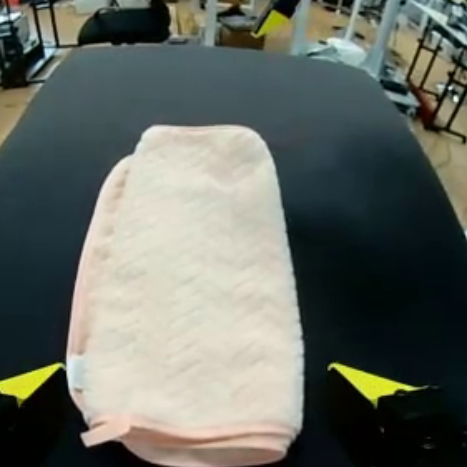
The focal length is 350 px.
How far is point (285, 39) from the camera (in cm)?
253.3
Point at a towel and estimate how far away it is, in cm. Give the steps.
Location: (185, 283)
Edge pixels: (73, 297), (296, 297)
Size in the image = 296 - 73 = 223 px
Physical size: about 20.8 cm
Distance from the camera = focal length * physical size / size in the image = 350 * 20.8 / 223 = 32.6 cm
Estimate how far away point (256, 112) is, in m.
0.526
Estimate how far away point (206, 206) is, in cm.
36.5
